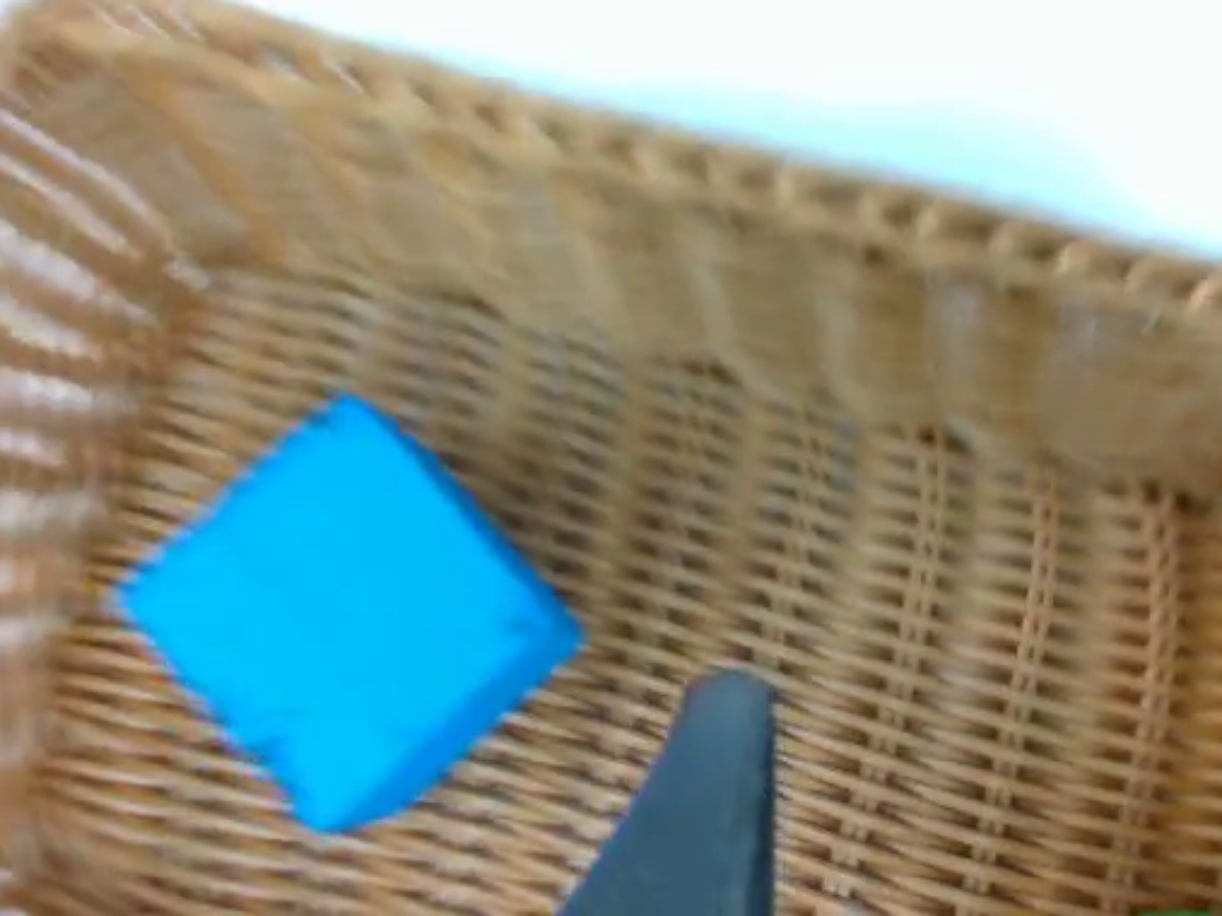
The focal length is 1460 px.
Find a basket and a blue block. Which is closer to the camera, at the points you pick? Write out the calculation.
Basket: at (1107, 553), depth ≈ 29.4 cm
Blue block: at (345, 613), depth ≈ 23.9 cm
Comparison: 23.9 < 29.4
Closer to the camera: blue block
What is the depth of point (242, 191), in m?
0.294
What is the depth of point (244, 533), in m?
0.242
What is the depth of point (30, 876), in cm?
28.3
